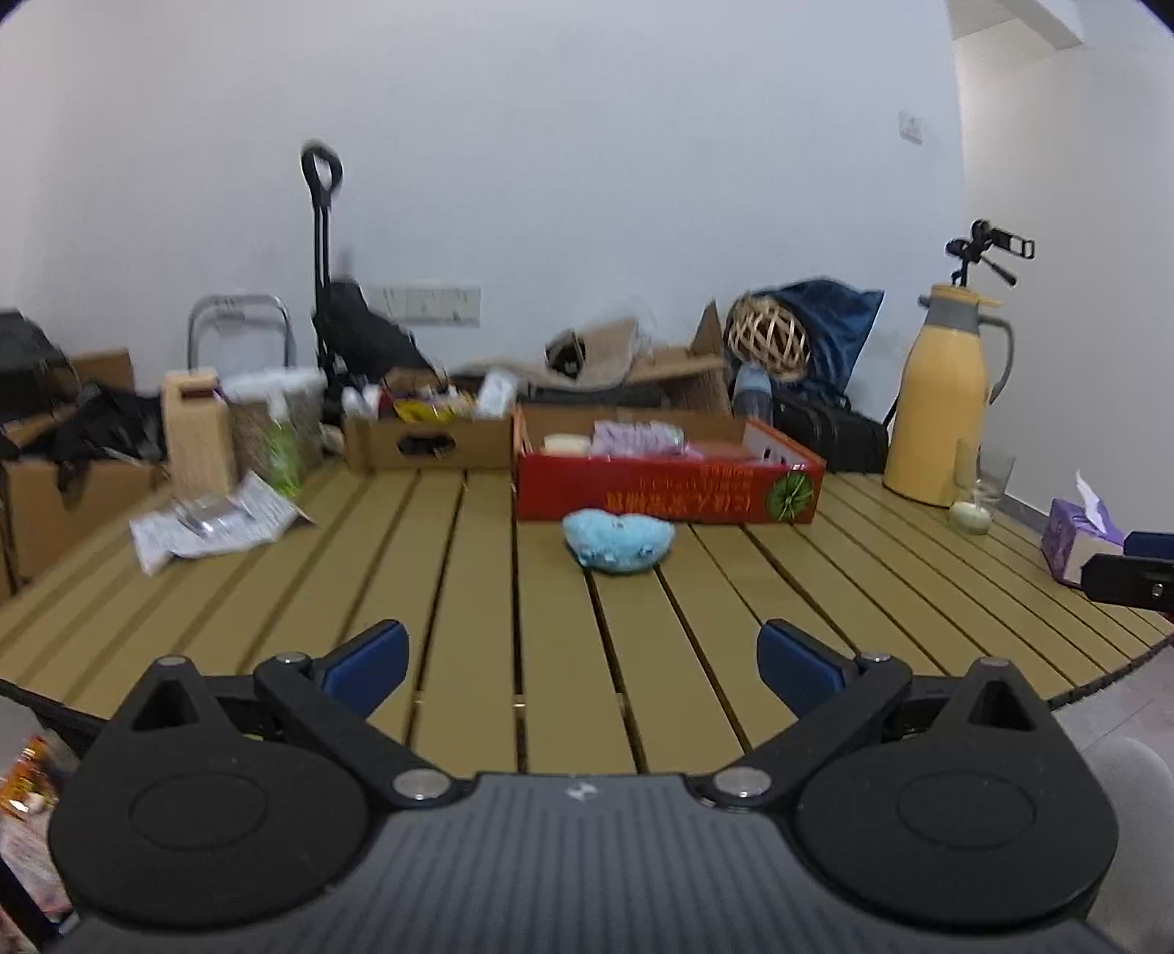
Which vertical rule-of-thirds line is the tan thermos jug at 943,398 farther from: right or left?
Left.
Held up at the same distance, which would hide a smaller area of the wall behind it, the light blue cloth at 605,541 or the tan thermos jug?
The light blue cloth.
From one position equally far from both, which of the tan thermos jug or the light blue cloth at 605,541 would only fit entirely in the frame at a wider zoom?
The tan thermos jug.
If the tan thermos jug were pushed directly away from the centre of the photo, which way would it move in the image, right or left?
Right.
